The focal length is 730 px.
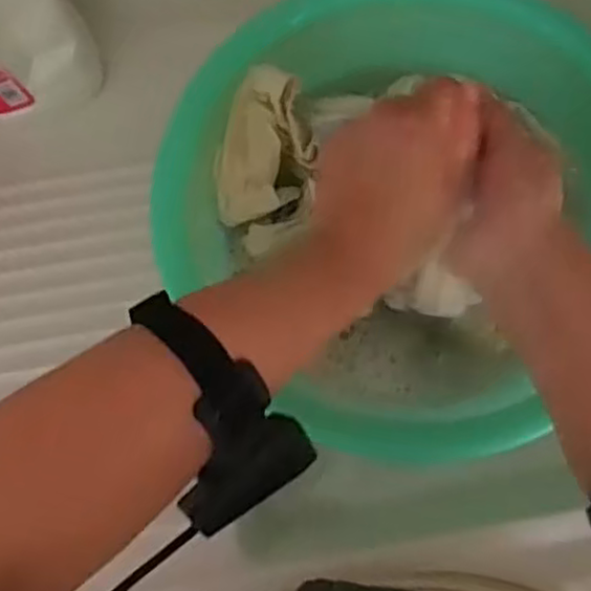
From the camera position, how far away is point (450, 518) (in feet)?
1.636

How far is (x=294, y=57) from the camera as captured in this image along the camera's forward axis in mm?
620

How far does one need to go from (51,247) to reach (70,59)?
0.519 feet

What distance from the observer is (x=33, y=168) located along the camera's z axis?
2.033ft

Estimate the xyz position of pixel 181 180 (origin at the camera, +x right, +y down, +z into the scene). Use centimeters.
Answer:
(-8.0, -8.2, 51.2)

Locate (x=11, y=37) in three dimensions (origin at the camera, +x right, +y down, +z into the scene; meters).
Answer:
(-0.217, -0.198, 0.550)

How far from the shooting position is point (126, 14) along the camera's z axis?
24.89 inches

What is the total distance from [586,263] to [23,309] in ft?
1.386

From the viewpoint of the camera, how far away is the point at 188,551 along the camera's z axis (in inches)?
17.99

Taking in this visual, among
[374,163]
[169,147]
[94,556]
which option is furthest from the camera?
[169,147]

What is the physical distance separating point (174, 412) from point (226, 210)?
0.238 m

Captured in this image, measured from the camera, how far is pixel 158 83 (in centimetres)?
65.5

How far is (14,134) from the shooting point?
24.11 inches

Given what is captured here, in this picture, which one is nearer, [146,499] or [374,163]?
[146,499]

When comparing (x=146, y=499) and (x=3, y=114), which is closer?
(x=146, y=499)

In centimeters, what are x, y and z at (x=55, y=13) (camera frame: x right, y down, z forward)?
(-18.9, -22.2, 56.2)

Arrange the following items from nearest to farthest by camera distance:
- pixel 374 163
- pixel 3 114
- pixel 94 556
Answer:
pixel 94 556, pixel 374 163, pixel 3 114

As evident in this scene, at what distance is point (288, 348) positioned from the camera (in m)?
0.390

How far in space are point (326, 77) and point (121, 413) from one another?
0.408m

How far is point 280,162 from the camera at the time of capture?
0.551 m

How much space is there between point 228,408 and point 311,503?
7.54 inches

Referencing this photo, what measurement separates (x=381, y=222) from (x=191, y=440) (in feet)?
0.501

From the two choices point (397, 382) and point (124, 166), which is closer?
point (397, 382)
